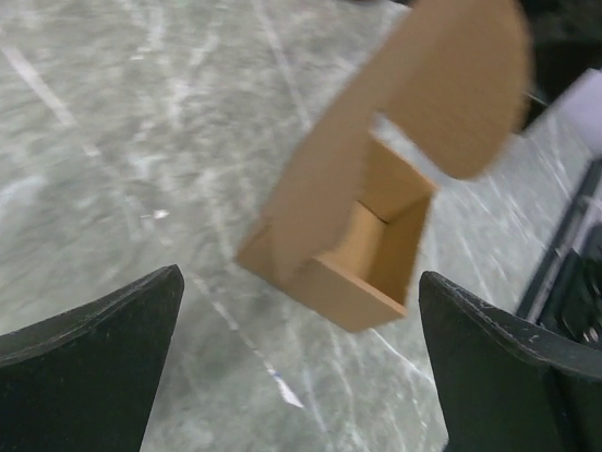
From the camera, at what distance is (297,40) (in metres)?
0.396

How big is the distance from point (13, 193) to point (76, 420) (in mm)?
196

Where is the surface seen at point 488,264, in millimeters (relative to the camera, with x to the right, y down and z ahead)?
(182, 38, 408)

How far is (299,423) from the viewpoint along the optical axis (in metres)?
0.264

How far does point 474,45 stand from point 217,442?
0.758 feet

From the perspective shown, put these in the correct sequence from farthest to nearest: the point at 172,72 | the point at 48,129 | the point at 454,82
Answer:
the point at 172,72 > the point at 48,129 > the point at 454,82

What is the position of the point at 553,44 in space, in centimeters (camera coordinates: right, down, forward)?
(12.8, -9.2, 21.0)

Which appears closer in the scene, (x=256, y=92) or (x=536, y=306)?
(x=256, y=92)

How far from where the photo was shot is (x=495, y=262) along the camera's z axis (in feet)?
1.363

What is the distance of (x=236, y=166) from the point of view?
313 millimetres

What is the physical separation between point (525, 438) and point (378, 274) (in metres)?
0.240

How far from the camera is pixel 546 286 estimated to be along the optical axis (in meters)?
0.437

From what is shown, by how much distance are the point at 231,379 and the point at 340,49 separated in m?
0.325

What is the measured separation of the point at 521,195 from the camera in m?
0.483

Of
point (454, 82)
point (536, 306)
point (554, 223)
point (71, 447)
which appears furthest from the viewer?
point (554, 223)

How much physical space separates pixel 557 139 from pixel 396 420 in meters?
0.486

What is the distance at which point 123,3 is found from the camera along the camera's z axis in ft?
1.051

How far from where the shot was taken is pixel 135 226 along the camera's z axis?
263 mm

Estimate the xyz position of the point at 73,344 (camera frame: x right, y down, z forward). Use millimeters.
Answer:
(-45, 24, 86)

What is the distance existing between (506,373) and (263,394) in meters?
0.206

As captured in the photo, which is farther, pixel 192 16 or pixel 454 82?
pixel 192 16

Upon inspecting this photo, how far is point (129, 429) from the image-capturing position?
0.112m

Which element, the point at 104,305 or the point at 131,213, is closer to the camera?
the point at 104,305
